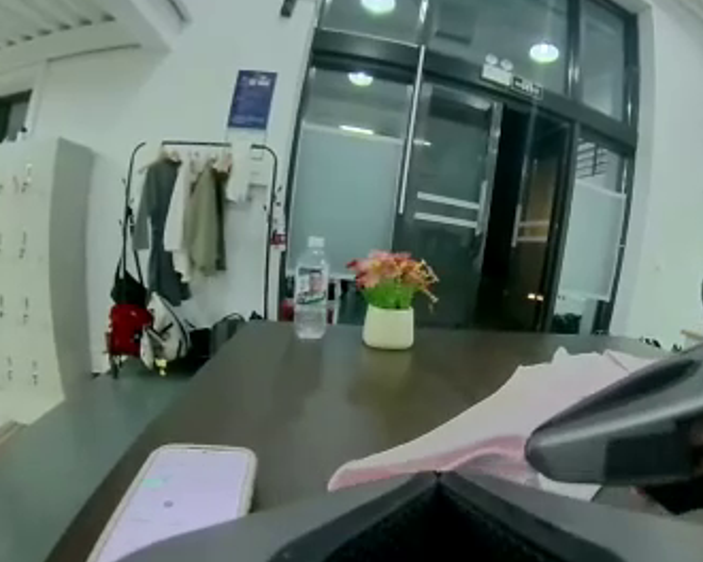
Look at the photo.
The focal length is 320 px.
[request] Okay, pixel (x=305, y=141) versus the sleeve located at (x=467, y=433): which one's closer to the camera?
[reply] The sleeve located at (x=467, y=433).
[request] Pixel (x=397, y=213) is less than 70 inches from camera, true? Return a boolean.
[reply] False
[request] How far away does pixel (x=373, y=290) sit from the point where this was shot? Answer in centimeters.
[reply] About 61.0 centimeters.
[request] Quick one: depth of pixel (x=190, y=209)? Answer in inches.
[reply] About 74.2 inches.
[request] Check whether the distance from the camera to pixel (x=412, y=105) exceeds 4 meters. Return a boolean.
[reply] False
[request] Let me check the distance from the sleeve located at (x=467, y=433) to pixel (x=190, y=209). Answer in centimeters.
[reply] About 199.6 centimeters.
